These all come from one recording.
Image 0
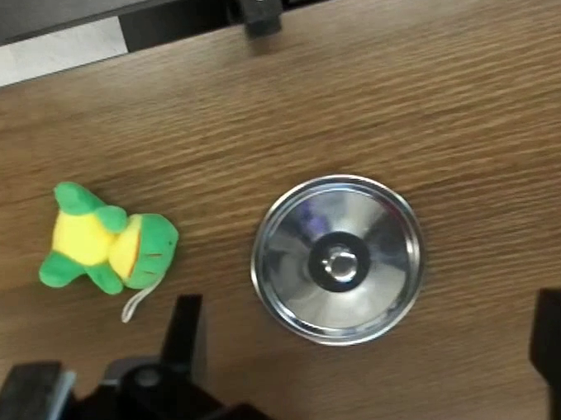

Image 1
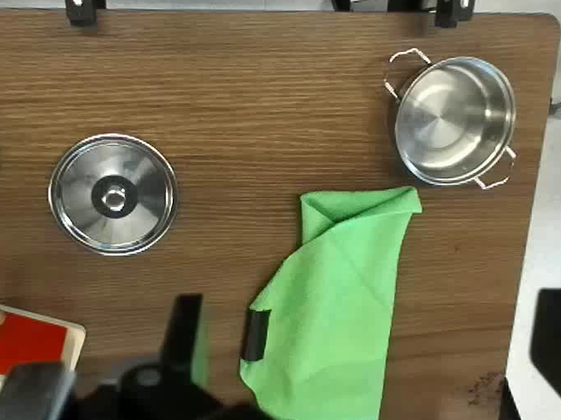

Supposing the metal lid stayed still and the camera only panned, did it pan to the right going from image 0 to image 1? Yes
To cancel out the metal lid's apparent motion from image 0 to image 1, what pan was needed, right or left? Left
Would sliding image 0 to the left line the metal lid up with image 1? Yes
